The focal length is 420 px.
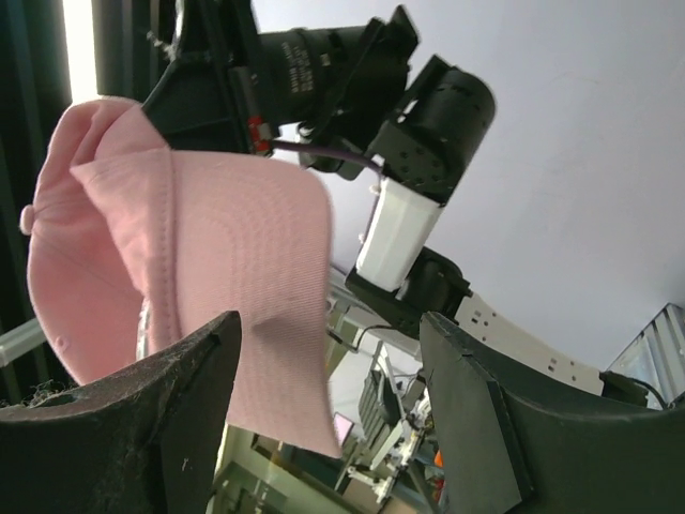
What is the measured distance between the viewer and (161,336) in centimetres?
17.6

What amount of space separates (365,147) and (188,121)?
0.139m

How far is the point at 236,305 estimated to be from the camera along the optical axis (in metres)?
0.161

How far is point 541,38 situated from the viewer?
628 millimetres

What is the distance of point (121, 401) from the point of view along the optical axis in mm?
71

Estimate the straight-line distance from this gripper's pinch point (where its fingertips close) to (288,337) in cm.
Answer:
1.7

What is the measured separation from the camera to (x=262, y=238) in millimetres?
157

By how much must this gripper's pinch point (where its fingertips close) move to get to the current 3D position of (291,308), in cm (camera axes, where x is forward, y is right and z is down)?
(0.0, -1.4, -0.3)

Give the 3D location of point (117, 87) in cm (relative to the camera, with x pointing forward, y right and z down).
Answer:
(185.1, -100.5, -77.3)

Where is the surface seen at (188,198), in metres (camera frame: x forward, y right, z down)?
(0.181, -0.066, -0.027)

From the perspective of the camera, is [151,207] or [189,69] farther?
[189,69]

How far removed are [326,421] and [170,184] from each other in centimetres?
12.2

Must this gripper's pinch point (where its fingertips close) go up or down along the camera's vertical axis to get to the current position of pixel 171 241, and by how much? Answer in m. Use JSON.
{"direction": "up", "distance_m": 0.028}

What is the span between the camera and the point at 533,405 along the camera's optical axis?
0.223ft

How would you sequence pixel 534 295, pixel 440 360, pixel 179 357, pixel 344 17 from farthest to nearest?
1. pixel 534 295
2. pixel 344 17
3. pixel 440 360
4. pixel 179 357

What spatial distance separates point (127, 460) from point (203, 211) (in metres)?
0.122

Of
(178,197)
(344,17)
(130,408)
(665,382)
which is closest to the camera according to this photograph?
(130,408)

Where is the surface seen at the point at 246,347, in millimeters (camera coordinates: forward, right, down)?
(158, -36, 33)

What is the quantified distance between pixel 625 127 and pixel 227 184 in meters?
0.687

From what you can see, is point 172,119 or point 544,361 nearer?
point 172,119

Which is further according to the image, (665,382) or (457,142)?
(665,382)

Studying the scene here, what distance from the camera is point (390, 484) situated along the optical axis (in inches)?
123.56

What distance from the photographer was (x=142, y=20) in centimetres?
180.5

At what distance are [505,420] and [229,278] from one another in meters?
0.117

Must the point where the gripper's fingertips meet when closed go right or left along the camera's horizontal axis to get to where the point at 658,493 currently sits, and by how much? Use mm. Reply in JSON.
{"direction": "right", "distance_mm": 37}

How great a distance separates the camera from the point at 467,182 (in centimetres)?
77.8
